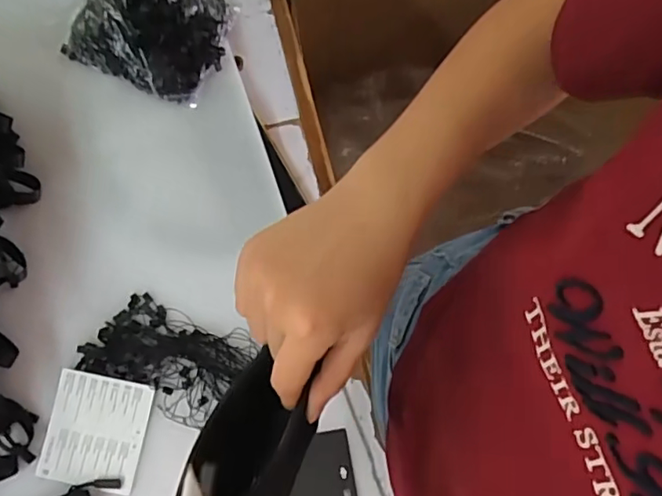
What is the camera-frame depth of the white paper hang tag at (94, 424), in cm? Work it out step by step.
Edge pixels: (105, 376), (78, 486)
True span across the view ~ 10.5 cm
Span in the image = sqrt((105 - 78)**2 + (486 - 376)**2) = 113 px
Focal length ~ 570 px
Distance from the camera = focal length * true span / span in the image = 570 * 10.5 / 113 = 53.0 cm
